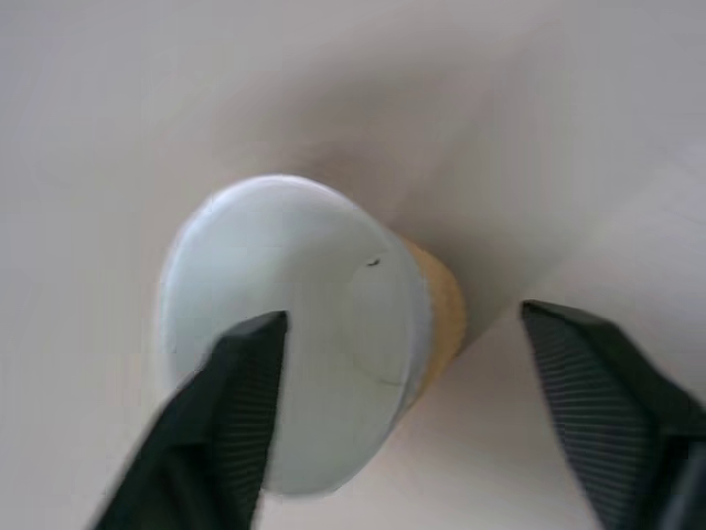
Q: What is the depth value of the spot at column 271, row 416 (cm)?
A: 8.8 centimetres
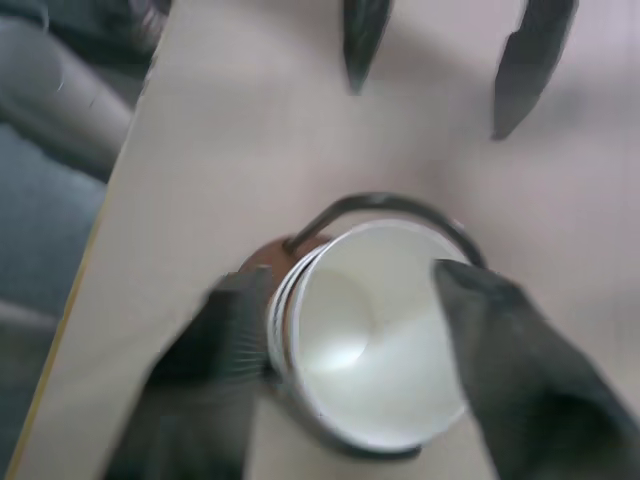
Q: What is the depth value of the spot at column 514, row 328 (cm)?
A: 6.7 centimetres
